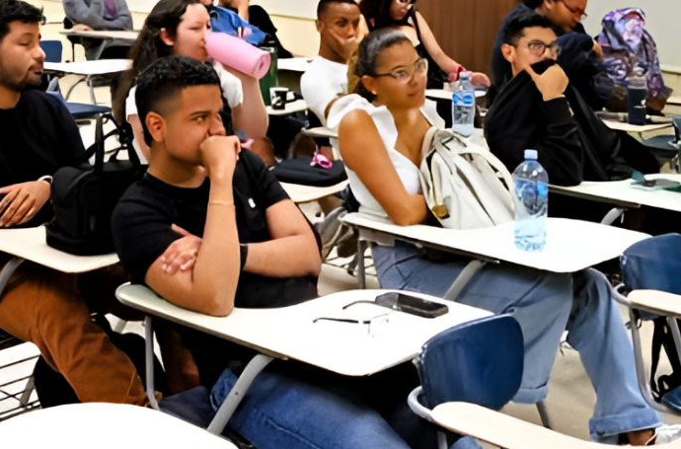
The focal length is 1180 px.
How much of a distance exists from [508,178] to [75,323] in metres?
1.39

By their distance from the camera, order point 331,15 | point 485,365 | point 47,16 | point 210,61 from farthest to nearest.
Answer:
point 47,16 > point 331,15 > point 210,61 > point 485,365

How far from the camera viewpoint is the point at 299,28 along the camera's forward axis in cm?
1002

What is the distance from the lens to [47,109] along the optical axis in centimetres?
365

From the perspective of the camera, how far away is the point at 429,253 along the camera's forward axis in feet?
11.8

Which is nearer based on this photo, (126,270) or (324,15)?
(126,270)

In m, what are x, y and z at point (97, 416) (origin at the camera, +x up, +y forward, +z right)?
(-0.35, 2.21, -0.44)

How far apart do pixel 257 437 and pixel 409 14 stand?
14.2 feet

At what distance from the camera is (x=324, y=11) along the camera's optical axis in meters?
5.52

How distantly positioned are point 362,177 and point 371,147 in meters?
0.10

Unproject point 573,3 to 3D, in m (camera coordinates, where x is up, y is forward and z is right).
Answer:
(1.19, 6.25, 1.26)

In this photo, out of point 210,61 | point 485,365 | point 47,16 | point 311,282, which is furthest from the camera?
point 47,16

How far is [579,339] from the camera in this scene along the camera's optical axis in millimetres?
3401

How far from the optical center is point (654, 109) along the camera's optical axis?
6049mm

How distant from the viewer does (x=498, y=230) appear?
3523 mm

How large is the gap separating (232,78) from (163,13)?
46 cm

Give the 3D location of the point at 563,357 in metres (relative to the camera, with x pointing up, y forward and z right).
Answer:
(-0.49, 4.34, 0.82)

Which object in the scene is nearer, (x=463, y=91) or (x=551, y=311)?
(x=551, y=311)

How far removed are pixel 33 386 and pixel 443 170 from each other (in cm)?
134

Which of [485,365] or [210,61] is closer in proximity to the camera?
[485,365]

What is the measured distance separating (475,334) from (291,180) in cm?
222

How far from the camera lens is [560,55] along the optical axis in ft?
18.2

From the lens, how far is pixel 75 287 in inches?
129
